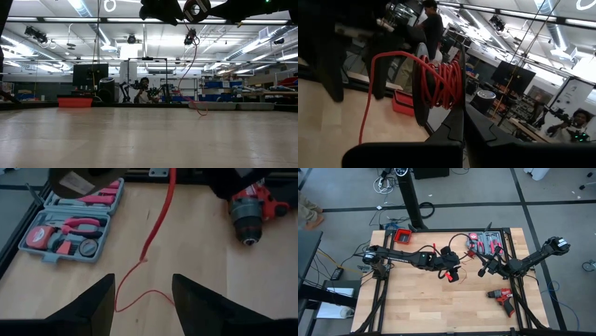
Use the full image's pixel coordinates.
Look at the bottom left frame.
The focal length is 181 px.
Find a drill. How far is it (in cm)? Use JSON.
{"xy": [250, 205], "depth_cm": 33.8}
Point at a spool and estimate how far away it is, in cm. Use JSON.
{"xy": [88, 171], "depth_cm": 9.5}
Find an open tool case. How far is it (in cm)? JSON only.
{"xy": [71, 233], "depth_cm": 41.8}
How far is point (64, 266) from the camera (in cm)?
39.9
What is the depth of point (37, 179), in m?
1.968
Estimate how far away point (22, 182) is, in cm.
199.1
